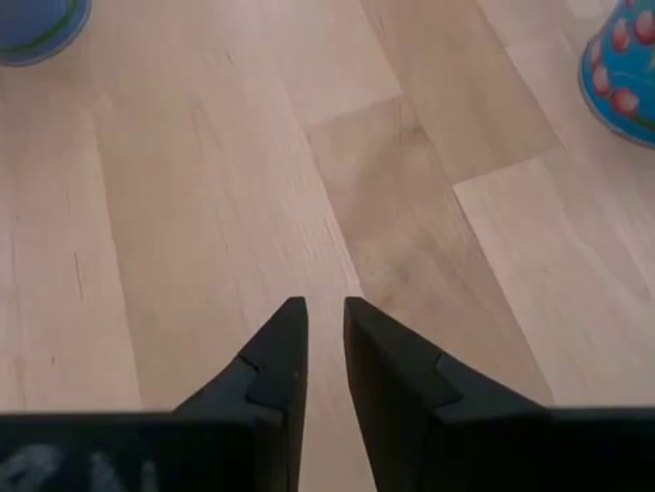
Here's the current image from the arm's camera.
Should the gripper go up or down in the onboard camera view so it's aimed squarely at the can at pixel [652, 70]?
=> up
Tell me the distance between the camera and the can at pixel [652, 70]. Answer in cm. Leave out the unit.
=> 14.8
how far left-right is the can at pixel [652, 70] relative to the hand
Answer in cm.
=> 11.2 right
